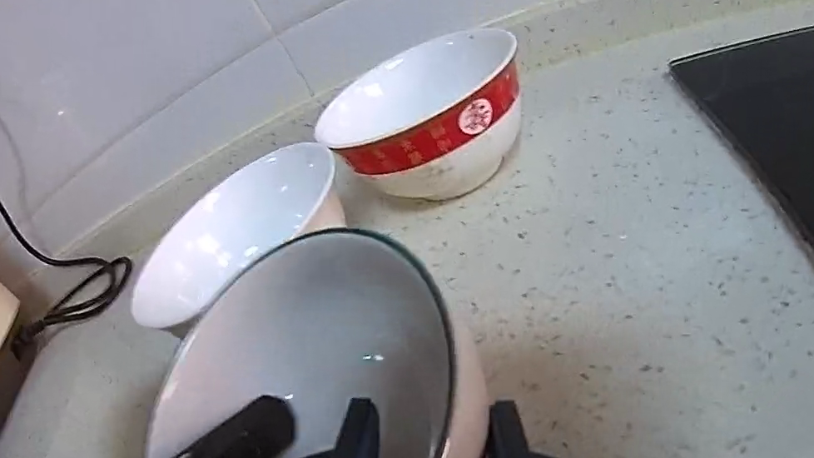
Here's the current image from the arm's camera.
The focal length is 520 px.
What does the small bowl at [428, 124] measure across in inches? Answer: approx. 3.1 inches
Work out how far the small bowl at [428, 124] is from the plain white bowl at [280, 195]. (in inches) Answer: approx. 3.3 inches
